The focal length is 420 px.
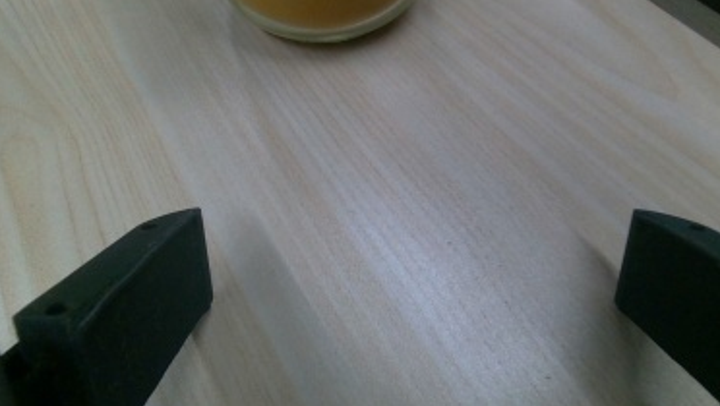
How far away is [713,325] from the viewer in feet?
0.248

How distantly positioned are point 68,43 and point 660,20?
28.3 centimetres

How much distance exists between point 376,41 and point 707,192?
0.149m

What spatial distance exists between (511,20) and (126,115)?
0.592 ft

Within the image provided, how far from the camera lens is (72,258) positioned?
0.152 metres

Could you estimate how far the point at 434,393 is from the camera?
0.417 feet

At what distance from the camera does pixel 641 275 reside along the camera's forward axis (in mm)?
93

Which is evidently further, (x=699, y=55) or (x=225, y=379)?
(x=699, y=55)

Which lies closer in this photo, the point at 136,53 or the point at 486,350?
the point at 486,350

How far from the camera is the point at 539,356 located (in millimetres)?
130

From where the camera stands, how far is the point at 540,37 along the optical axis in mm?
192

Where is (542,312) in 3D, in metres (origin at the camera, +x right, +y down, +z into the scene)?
(0.060, 0.036, 0.137)

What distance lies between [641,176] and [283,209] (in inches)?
5.40

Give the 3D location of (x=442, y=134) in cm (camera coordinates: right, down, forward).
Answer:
(3.4, -2.8, 17.0)

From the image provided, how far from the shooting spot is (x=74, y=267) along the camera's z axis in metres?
0.150

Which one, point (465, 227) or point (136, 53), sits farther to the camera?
point (136, 53)

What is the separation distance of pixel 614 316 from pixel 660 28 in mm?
145

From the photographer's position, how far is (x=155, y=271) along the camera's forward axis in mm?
81

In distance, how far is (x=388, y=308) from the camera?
139mm

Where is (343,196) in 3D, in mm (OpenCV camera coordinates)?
(-6, -3, 159)

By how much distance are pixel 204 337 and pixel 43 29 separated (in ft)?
0.585
